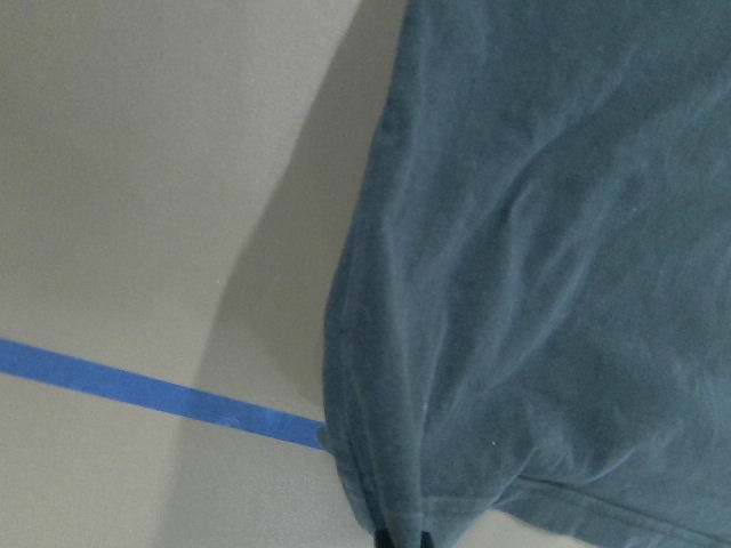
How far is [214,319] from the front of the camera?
0.572 feet

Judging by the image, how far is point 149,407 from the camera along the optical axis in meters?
0.172

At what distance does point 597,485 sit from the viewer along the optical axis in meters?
0.249

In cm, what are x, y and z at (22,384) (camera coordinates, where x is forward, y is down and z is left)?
(15.8, 3.2, 10.3)

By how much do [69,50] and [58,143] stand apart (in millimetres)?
25

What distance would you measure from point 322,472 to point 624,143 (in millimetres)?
174

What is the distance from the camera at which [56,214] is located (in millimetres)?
152

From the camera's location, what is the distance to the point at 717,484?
280mm

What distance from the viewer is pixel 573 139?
203 mm

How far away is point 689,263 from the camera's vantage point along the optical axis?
239 mm

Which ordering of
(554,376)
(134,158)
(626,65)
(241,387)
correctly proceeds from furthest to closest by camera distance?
(554,376) > (626,65) > (241,387) > (134,158)

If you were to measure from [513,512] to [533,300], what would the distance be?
9.9cm

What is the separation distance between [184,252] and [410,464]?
0.308 ft

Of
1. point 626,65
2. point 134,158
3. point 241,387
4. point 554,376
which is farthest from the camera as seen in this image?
point 554,376

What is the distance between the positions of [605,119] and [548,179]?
3.3 centimetres

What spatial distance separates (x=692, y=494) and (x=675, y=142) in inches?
7.23

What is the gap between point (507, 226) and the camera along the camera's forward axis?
201 mm

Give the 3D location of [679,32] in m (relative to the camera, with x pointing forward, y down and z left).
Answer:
(0.209, -0.097, -0.124)

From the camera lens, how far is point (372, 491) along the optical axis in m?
0.154

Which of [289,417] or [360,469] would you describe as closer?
[360,469]

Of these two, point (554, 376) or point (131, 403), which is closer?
point (131, 403)

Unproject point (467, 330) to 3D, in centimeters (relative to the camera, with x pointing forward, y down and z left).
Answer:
(20.0, 2.0, -3.8)
